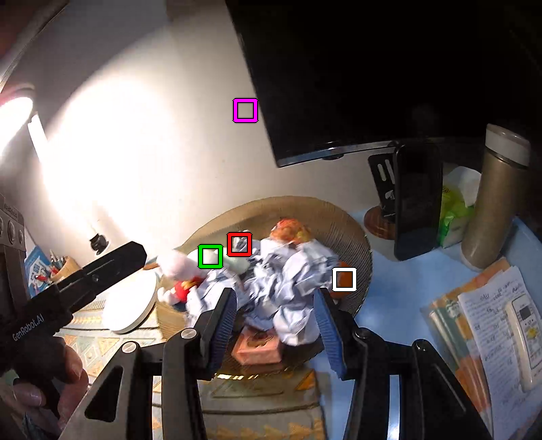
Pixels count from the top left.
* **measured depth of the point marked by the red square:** 28.9 cm
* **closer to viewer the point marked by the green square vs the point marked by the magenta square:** the point marked by the green square
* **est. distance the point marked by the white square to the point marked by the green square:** 14.0 cm
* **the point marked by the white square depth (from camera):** 19.3 cm
